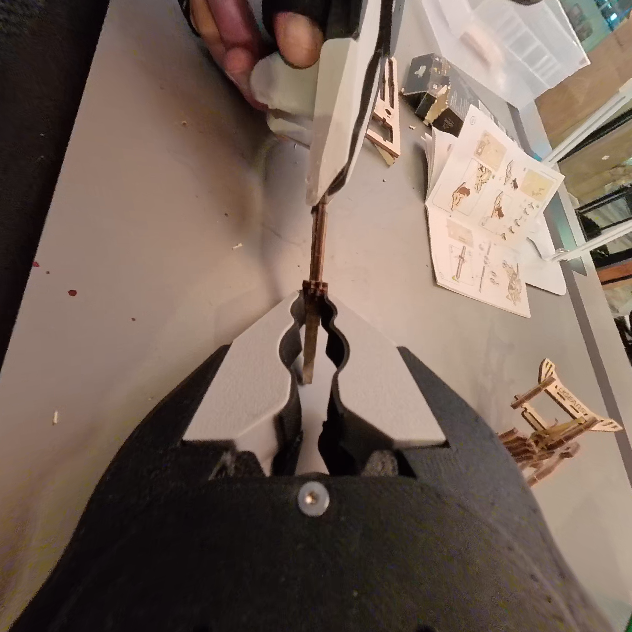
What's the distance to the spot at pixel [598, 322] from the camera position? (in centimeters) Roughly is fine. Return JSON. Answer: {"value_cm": 43}
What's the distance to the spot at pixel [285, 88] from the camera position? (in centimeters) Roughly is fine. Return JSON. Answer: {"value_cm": 13}
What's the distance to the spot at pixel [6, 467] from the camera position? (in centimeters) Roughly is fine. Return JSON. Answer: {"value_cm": 9}
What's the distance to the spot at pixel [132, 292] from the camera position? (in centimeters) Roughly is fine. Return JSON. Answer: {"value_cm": 12}
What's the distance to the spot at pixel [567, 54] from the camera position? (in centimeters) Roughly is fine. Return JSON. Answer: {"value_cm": 43}
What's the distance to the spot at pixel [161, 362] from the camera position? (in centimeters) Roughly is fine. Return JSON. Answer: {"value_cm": 12}
